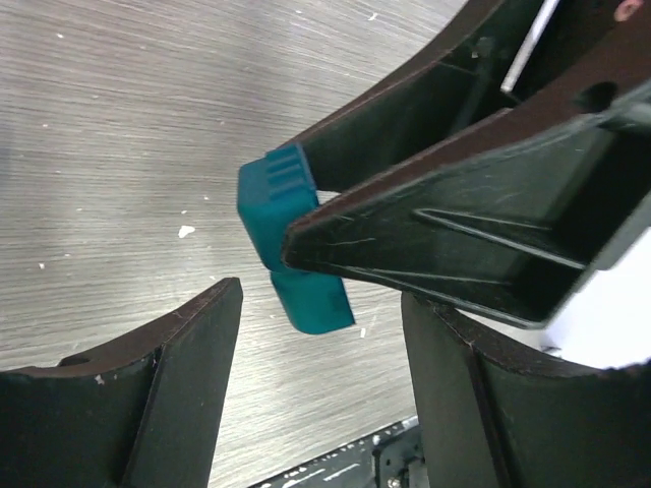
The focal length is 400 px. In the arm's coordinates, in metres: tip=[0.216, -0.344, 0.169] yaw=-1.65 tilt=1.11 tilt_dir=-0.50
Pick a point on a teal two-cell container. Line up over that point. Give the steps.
Teal two-cell container: at (277, 188)
Going straight down, the gripper lands at: (176, 281)
Offset right in the image ~ -0.034 m, after correcting for the viewing angle (in raw pixels, the point is right of the landing spot)
Offset up in the image ~ 0.029 m
Image right, in the arm's axes = (cos(yaw), sin(yaw)) = (cos(-1.65), sin(-1.65)) = (-0.079, -0.997)
Image up, in the arm's axes = (-sin(yaw), cos(yaw)) = (0.997, -0.079)
Move = offset right * image right + offset up * image up = -0.034 * (-0.079, -0.997) + 0.029 * (0.997, -0.079) = (0.032, 0.032) m
Target = tip + move = (0.216, -0.344) + (0.032, 0.032) = (0.248, -0.312) m
Distance to move = sqrt(0.032**2 + 0.032**2) = 0.045 m
Already lined up (within 0.02 m)? 0.045 >= 0.02, so no
